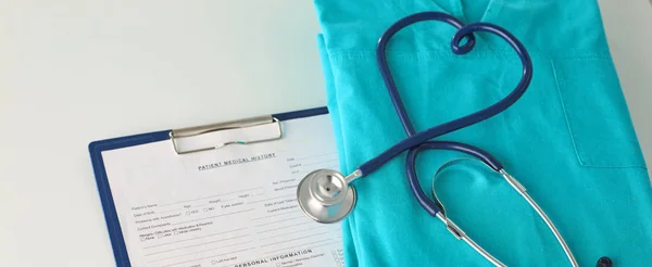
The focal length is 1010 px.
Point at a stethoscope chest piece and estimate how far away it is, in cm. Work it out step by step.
Position in the image: (326, 195)
Edges: (299, 186), (353, 206)
Span in pixels = √((353 − 299)² + (206 − 186)²) = 58 px
True span ≈ 4.5 cm
Depth = focal length × true span ÷ span in pixels = 1010 × 4.5 ÷ 58 = 78.4 cm
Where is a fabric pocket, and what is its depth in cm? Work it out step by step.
Position in the image: (597, 113)
Edges: (574, 58), (619, 167)
Span in pixels = √((619 − 574)² + (167 − 58)²) = 118 px
True span ≈ 10.4 cm
Depth = focal length × true span ÷ span in pixels = 1010 × 10.4 ÷ 118 = 89.0 cm
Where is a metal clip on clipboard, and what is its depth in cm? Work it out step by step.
Position in the image: (228, 127)
Edges: (170, 139), (279, 126)
Span in pixels = √((279 − 170)² + (139 − 126)²) = 110 px
True span ≈ 9.3 cm
Depth = focal length × true span ÷ span in pixels = 1010 × 9.3 ÷ 110 = 85.4 cm
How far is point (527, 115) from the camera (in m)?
0.864
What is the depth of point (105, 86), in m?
0.852
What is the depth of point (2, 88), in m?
0.834
